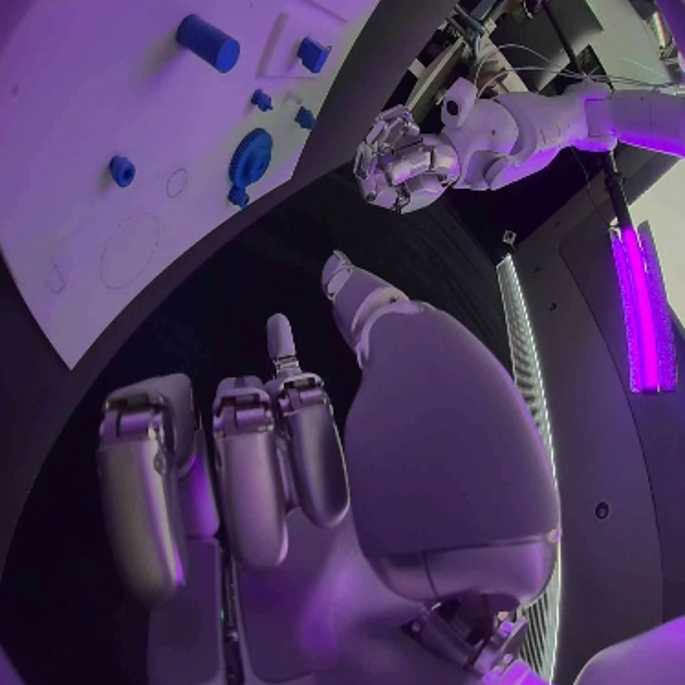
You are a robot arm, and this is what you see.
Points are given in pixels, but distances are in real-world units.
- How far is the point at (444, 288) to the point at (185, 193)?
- 161.1 centimeters
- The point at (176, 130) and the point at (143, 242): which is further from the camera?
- the point at (143, 242)
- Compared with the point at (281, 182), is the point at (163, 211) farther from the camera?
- nope
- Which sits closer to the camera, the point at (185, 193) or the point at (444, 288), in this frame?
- the point at (185, 193)
